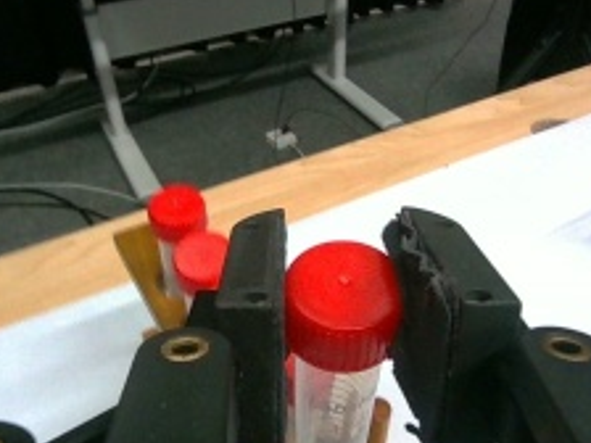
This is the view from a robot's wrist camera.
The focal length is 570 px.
the camera and the spot at pixel (188, 291) less than 0.4 m apart? True or false?
=> True.
Depth reading at the spot at pixel (40, 217) (meters)? Just the number.
=> 1.454
the depth at the spot at pixel (9, 320) (meters)? Just the number.
=> 0.368
What's the z-distance of the spot at pixel (489, 27) from the camera (meters)? Just the number.
=> 2.364
Compute the depth of the spot at pixel (581, 220) in camera coordinates. In meters, please. Just the number.
=> 0.406
Distance of the spot at pixel (201, 175) from the lens (meters)? Just the number.
=> 1.573
